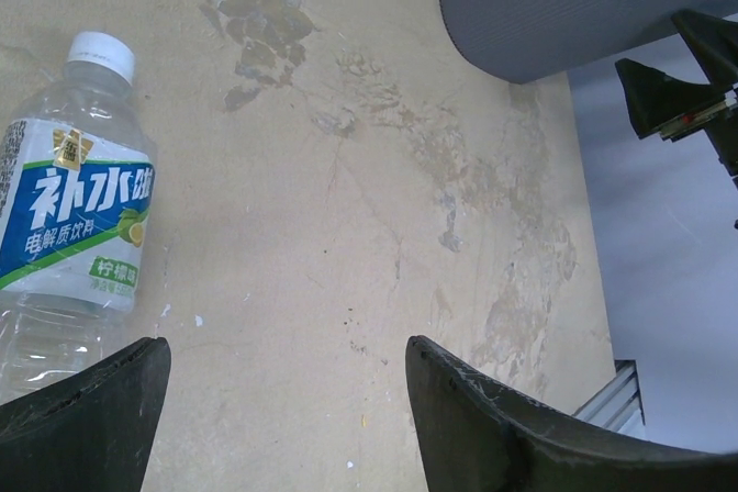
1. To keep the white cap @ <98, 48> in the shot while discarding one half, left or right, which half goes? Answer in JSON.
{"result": "right"}
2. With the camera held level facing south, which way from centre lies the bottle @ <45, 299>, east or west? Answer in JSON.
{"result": "east"}
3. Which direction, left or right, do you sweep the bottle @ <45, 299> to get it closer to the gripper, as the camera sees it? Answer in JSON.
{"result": "right"}
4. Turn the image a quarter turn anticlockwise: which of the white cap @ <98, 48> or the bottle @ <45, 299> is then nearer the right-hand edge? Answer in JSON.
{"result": "the bottle"}
